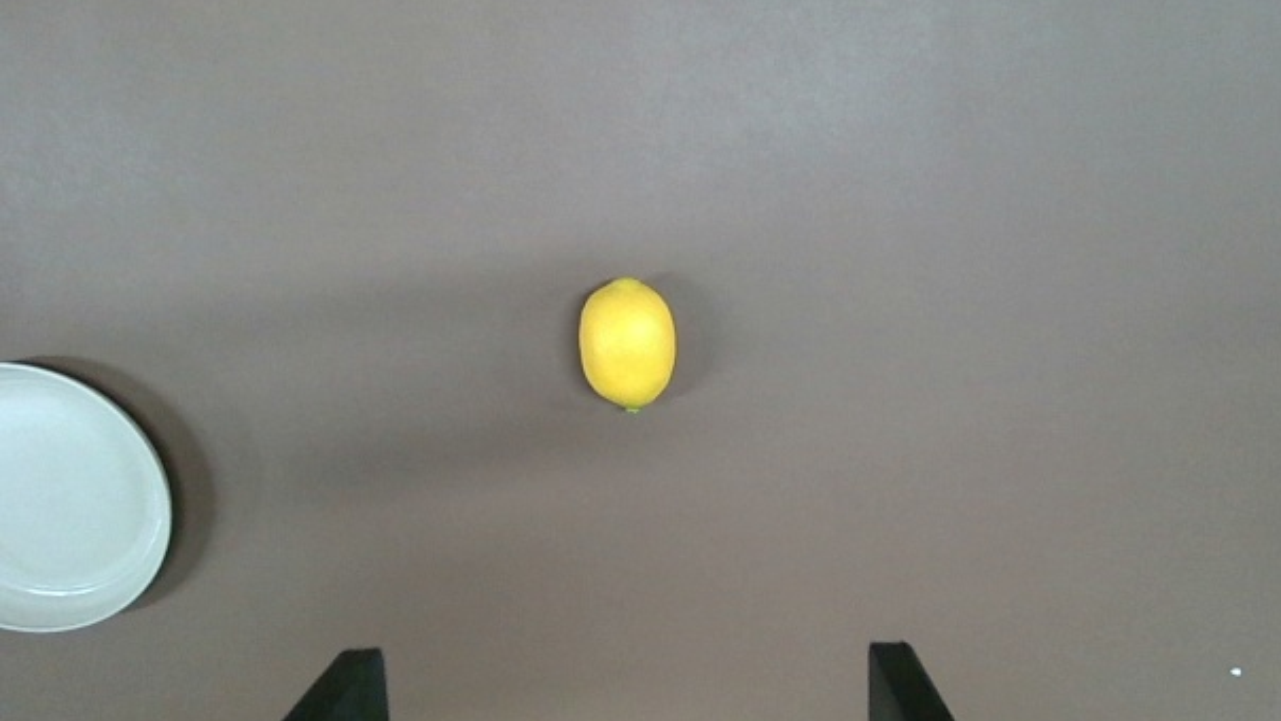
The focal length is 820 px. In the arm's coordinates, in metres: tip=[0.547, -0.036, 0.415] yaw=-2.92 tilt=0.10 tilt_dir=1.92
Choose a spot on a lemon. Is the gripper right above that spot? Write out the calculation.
Lemon: at (624, 321)
Going straight down, the gripper lands at: (652, 322)
Offset right in the image ≈ -0.018 m
Offset up in the image ≈ 0.001 m
Image right, in the arm's axes = (cos(yaw), sin(yaw)) = (cos(-2.92), sin(-2.92)) = (-0.976, -0.220)
Image up, in the arm's axes = (-sin(yaw), cos(yaw)) = (0.220, -0.976)
Move = offset right × image right + offset up × image up = -0.018 × (-0.976, -0.220) + 0.001 × (0.220, -0.976) = (0.018, 0.003) m
Target = tip + move = (0.547, -0.036) + (0.018, 0.003) = (0.565, -0.033) m
Length of the move = √(0.018² + 0.003²) = 0.018 m
Lined up (within 0.02 m)? 0.018 < 0.02, so yes
